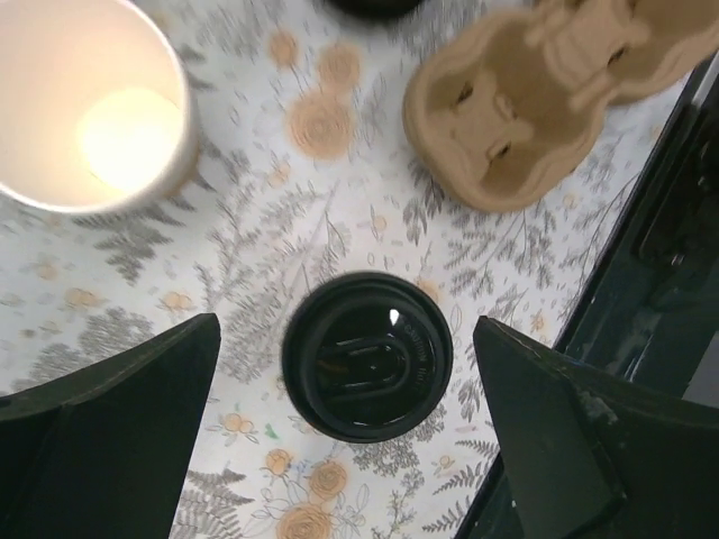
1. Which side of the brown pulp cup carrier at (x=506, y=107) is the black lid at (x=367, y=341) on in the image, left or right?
left
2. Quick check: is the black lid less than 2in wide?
no
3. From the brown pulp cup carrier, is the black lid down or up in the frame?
down
